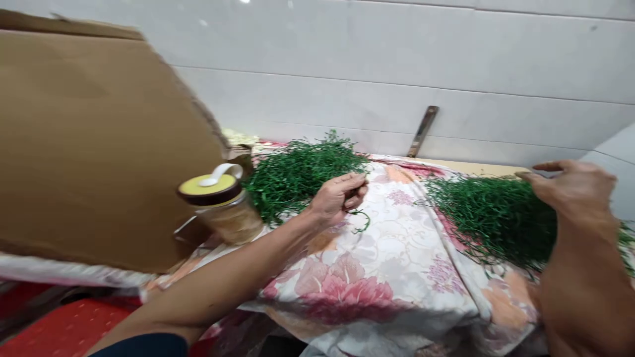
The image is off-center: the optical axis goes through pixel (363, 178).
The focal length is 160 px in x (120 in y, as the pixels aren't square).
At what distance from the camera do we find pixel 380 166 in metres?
0.597

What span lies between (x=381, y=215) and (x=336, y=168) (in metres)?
0.204

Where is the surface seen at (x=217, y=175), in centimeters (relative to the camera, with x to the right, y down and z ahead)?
(-21.0, -0.6, 23.0)

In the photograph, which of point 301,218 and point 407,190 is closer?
point 301,218

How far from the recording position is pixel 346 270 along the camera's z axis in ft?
0.939

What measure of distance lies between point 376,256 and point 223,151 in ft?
1.366

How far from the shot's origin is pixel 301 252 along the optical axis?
0.310 meters

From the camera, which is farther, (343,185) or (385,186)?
(385,186)

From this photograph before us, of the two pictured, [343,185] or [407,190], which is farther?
[407,190]

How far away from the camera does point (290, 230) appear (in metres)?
0.240

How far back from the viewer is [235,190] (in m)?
0.234

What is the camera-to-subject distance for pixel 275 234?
23.8 centimetres

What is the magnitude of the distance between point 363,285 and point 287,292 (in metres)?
0.123

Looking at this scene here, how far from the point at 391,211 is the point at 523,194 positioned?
28.1cm

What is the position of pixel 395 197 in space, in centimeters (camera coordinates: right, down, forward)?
(9.1, 7.1, 46.1)

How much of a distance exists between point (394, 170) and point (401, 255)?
1.176ft

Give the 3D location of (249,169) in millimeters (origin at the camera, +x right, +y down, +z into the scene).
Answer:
(-286, -30, 402)

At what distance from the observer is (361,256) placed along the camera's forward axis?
30.8 cm

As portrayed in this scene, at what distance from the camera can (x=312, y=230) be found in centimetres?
24.6

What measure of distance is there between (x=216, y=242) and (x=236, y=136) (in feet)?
1.850

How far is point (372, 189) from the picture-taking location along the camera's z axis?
47.9 cm
